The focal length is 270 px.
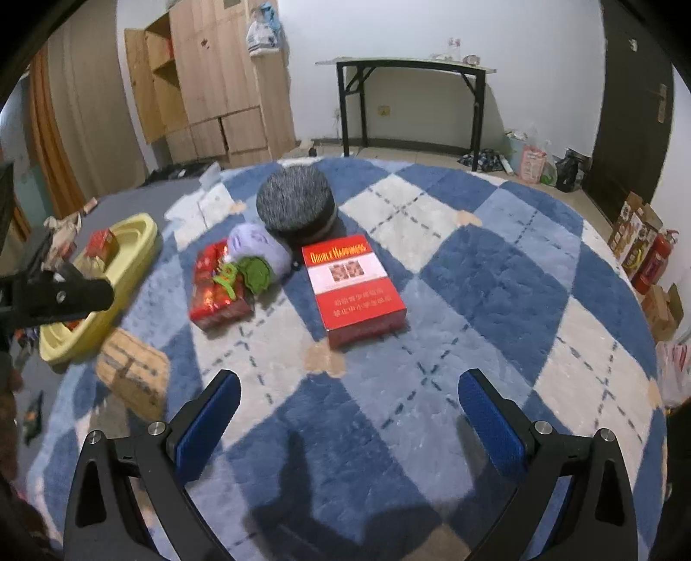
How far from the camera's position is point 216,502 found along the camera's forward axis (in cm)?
13.4

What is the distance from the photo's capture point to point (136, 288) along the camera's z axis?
0.955ft

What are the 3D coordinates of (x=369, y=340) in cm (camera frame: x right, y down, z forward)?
(1.9, 4.0, 21.6)

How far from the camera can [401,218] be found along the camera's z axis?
30.9 cm

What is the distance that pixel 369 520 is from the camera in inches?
5.11

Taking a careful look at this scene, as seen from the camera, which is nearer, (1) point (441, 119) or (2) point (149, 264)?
(2) point (149, 264)

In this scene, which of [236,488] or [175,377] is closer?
[236,488]

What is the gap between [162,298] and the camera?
0.894 feet

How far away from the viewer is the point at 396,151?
1.790 metres

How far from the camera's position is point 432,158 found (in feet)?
5.499

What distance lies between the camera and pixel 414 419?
0.172 m

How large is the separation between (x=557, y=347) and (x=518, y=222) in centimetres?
17.5

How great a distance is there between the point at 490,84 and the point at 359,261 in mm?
1963

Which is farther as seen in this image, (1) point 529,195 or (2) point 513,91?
(2) point 513,91

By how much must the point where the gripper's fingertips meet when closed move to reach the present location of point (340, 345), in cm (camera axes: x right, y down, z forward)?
(-0.5, 0.8, 8.6)

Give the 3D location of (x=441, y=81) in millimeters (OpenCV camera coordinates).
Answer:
(655, -1429, 1362)

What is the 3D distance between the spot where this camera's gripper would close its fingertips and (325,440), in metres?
0.080

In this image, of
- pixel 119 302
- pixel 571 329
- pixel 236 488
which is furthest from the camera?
pixel 119 302

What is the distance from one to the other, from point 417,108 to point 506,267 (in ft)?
6.167

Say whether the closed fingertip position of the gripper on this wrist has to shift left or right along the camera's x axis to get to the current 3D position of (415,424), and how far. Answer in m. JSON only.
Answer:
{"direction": "right", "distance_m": 0.048}

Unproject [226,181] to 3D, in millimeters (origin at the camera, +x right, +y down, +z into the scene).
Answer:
(-224, -206, 447)

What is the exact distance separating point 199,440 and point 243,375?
142mm

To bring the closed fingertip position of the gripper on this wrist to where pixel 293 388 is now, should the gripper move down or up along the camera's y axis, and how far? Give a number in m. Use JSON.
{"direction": "down", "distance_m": 0.038}

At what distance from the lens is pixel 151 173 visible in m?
1.807

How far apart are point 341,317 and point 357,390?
57 millimetres

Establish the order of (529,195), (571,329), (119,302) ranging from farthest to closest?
1. (529,195)
2. (119,302)
3. (571,329)

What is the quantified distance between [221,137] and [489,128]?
6.532 ft
